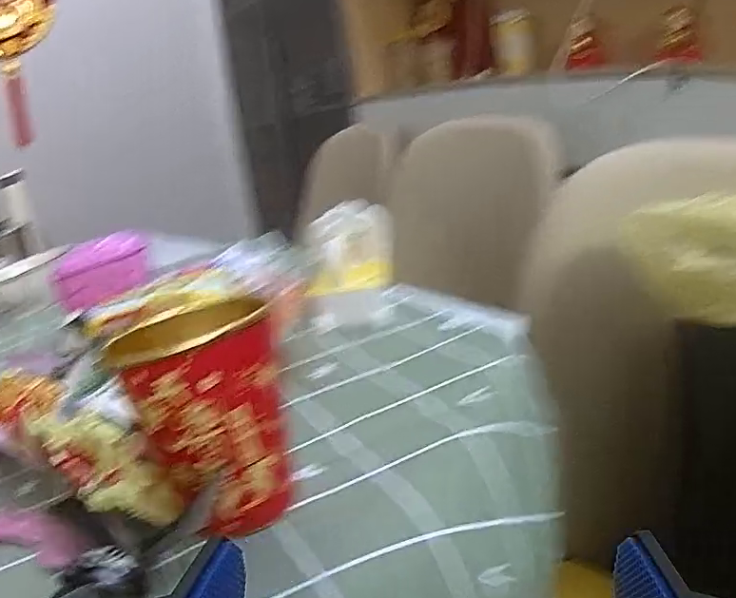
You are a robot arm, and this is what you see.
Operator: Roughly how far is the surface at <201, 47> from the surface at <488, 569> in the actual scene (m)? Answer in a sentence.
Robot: The surface at <488, 569> lies at a distance from the surface at <201, 47> of about 2.336m.
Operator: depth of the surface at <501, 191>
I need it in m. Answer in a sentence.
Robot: The camera is separated from the surface at <501, 191> by 0.974m.
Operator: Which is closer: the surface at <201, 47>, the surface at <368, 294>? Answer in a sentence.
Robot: The surface at <201, 47> and the surface at <368, 294> differ in depth, and the closer of them is the surface at <368, 294>.
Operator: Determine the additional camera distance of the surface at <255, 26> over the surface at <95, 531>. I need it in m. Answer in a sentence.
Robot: The depth offset of the surface at <255, 26> relative to the surface at <95, 531> is 1.695m.
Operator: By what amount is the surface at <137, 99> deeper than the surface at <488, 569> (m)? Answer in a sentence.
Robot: The depth offset of the surface at <137, 99> relative to the surface at <488, 569> is 1.832m.
